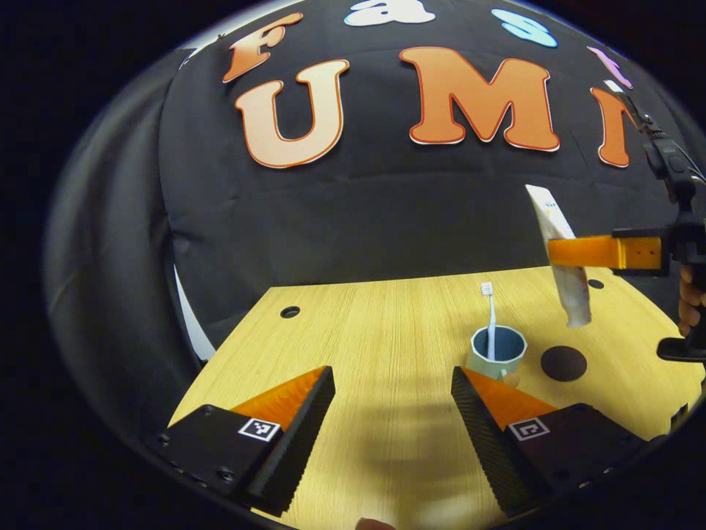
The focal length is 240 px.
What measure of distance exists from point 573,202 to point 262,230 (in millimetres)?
899

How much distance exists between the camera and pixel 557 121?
308 mm

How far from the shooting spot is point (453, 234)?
560mm

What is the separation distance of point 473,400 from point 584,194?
0.720m

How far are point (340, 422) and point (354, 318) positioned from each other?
0.286m

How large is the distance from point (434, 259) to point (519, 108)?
52.9cm

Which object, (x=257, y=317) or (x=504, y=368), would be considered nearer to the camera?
(x=504, y=368)

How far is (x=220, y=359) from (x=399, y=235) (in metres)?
0.572

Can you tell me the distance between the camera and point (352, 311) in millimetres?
564

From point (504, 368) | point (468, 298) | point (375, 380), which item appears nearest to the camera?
point (504, 368)

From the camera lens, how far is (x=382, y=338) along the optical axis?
1.495 ft

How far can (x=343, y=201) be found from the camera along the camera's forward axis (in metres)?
0.573

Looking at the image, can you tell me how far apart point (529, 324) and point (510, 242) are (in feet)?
0.892

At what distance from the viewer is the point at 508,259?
0.558m

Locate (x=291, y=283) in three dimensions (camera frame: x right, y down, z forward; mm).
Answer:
(-199, 67, 739)

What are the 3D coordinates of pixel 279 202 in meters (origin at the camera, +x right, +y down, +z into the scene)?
(-0.204, -0.190, 0.601)

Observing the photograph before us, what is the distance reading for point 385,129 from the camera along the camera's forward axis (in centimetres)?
45.3

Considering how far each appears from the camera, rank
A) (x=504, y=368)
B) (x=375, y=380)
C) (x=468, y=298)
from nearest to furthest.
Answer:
(x=504, y=368), (x=375, y=380), (x=468, y=298)

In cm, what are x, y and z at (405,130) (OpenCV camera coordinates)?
(10.5, -34.9, 44.6)

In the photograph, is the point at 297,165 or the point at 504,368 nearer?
the point at 504,368

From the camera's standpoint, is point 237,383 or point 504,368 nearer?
point 504,368

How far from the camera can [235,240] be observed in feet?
2.159

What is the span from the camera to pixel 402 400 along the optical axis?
305mm
